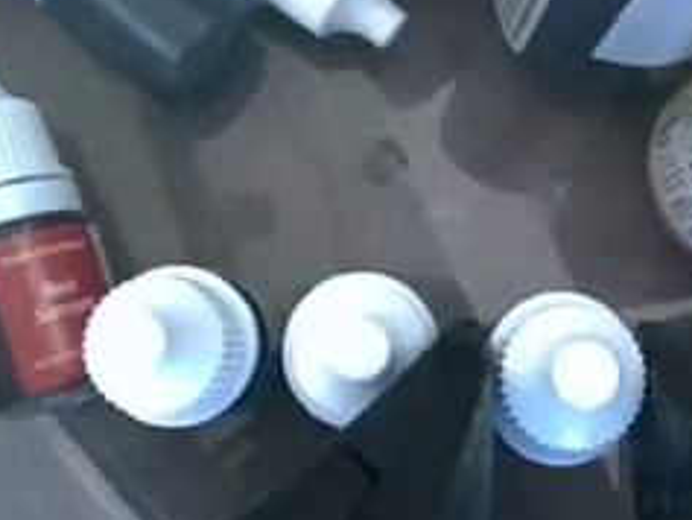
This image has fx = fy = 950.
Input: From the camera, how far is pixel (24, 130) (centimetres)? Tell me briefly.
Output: 13.3 cm or so.
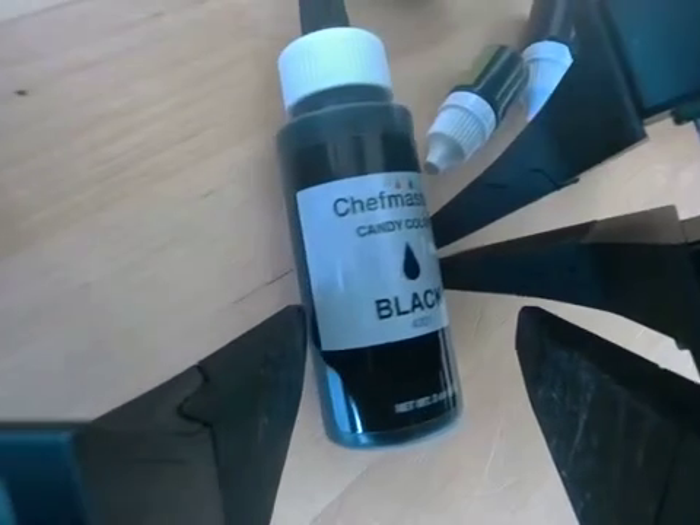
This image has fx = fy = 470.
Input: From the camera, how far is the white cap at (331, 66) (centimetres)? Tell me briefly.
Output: 10.2 cm or so.
